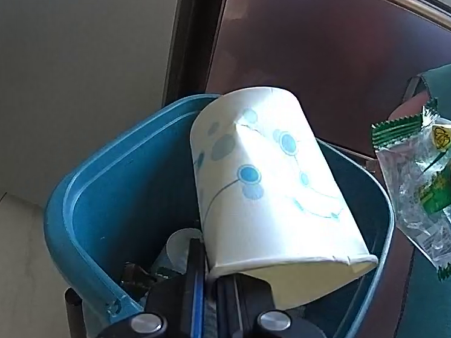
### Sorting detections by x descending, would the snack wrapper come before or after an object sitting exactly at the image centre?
before

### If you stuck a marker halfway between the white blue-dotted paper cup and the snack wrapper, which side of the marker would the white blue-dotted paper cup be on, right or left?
left

